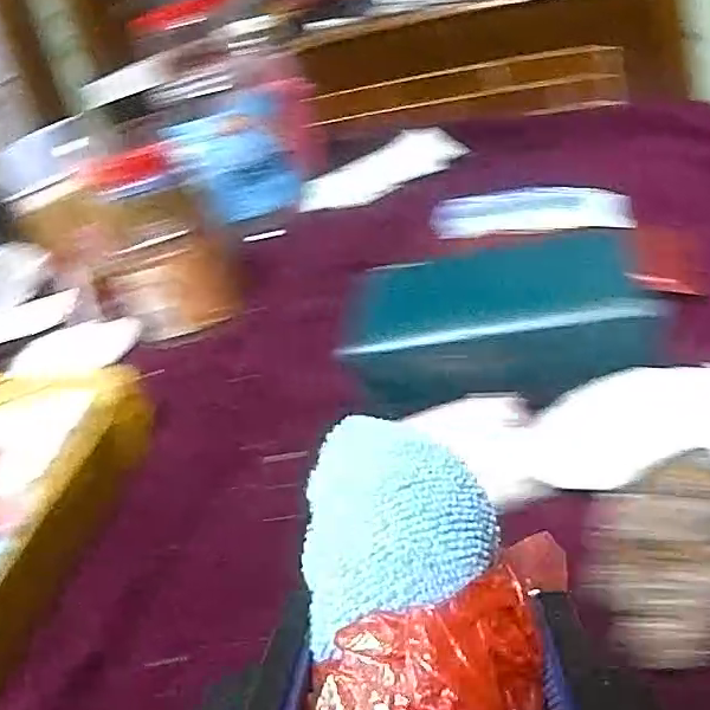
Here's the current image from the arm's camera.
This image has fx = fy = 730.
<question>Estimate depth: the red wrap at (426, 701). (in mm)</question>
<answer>88 mm</answer>
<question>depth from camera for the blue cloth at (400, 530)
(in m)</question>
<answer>0.104 m</answer>
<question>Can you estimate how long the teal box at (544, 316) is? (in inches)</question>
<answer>5.9 in</answer>
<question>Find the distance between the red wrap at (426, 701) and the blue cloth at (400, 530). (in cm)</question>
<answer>2.6 cm</answer>
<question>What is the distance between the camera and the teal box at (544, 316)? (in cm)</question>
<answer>32.5 cm</answer>
